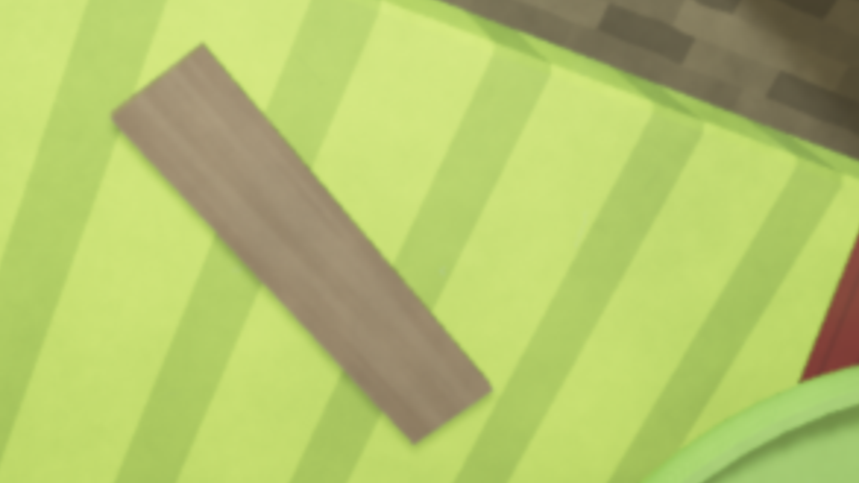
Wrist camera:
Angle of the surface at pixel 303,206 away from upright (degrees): 90
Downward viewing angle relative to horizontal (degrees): 59
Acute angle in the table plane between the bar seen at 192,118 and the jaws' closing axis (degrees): 54
